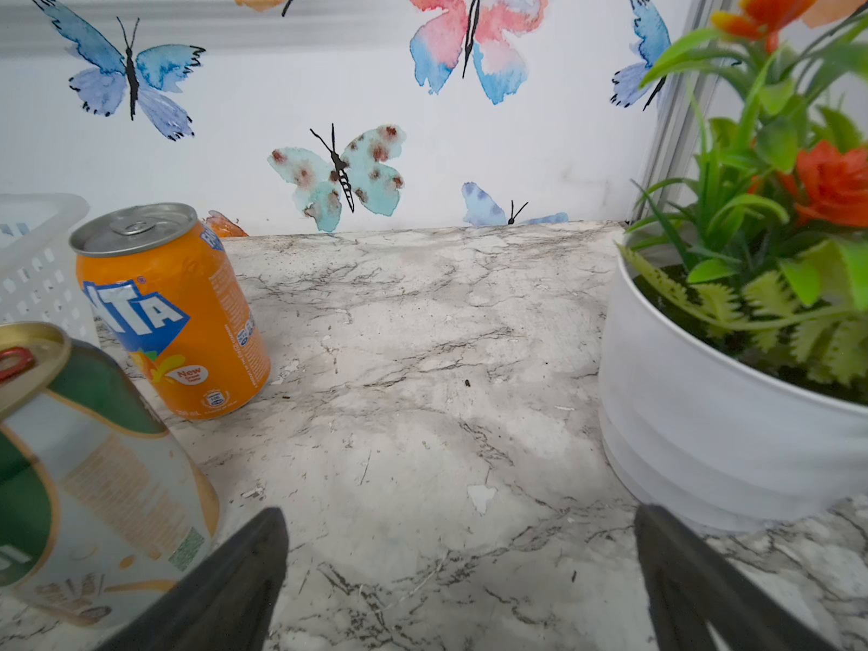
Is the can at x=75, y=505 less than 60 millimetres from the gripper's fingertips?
no
